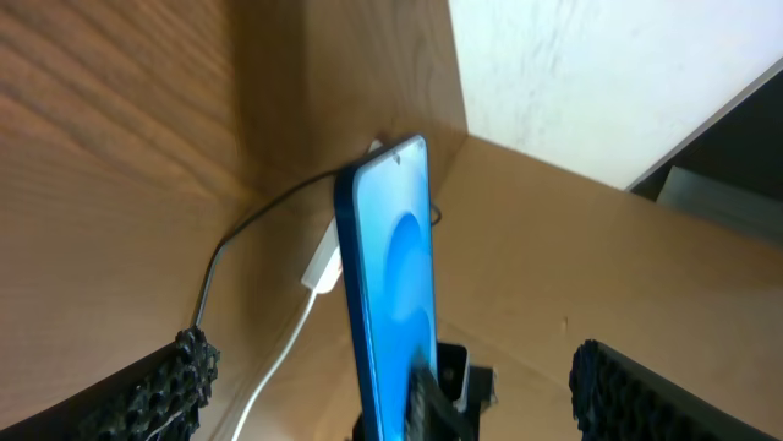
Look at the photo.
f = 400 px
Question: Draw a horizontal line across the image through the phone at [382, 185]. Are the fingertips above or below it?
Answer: The fingertips appear below the phone at [382, 185] in the image.

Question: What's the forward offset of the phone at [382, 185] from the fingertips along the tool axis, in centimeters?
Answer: 5.7 cm.

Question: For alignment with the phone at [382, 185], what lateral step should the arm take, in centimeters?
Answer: It's 0.3 cm left.

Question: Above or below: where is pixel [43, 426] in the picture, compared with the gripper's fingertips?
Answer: In the picture, pixel [43, 426] is below the gripper's fingertips.

